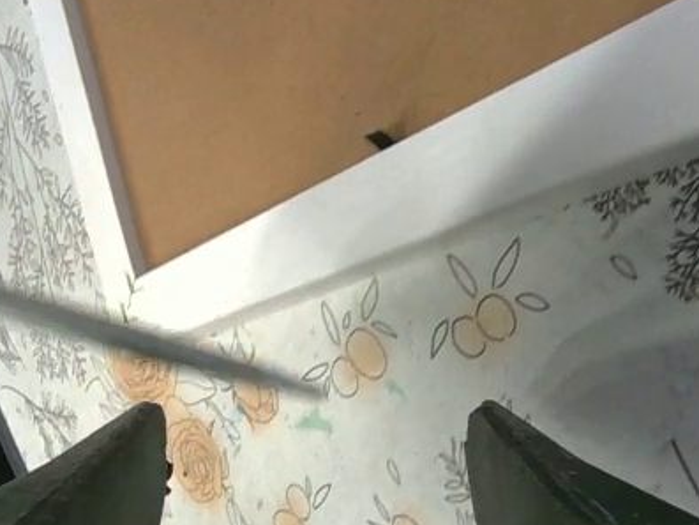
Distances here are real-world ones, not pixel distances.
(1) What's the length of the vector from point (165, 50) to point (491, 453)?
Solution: 12.4 cm
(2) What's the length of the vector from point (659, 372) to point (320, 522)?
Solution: 10.1 cm
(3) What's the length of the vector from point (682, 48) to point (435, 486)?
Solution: 10.6 cm
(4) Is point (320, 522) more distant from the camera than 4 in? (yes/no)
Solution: Yes
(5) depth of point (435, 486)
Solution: 17.1 cm
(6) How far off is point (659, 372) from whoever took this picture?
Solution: 13.5 cm
